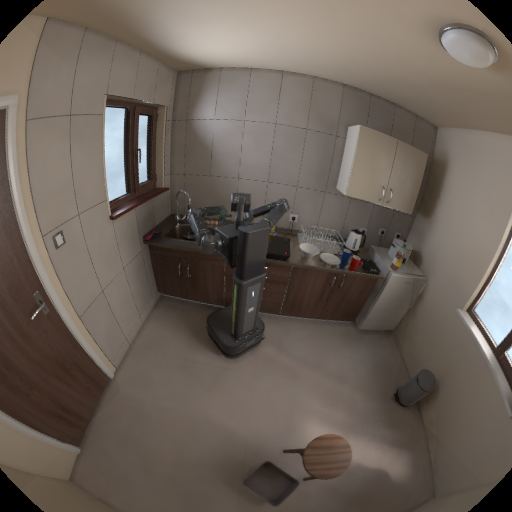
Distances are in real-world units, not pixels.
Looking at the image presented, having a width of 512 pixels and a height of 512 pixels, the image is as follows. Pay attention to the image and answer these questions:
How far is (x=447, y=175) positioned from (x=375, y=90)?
1.133 m

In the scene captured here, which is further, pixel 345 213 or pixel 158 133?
pixel 345 213

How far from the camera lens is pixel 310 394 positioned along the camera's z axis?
1.384m

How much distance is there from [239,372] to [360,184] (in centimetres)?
195.9

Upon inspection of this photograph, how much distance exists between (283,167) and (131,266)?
1.701 m

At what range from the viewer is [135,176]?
144.3cm

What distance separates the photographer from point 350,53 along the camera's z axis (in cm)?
72.8

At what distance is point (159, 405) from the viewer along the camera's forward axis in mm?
1134

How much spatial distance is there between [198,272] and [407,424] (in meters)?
2.561

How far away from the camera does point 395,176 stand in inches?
56.39

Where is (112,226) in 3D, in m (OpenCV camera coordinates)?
(-1.062, -0.218, 1.209)

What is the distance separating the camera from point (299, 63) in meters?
1.093

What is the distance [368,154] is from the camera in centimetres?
138.3

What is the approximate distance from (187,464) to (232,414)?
1.812 feet

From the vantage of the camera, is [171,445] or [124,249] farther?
[124,249]

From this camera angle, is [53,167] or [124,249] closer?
[53,167]

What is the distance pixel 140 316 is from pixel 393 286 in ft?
8.399

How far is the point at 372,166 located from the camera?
1.430 m

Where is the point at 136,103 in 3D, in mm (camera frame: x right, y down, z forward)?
(-1001, -1277, 1120)

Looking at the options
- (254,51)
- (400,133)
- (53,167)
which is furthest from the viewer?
(400,133)

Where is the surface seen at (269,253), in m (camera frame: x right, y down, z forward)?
(0.111, -0.021, 1.641)

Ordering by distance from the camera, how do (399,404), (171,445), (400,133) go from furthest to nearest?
(400,133) > (399,404) > (171,445)

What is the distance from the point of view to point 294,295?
1.911 m
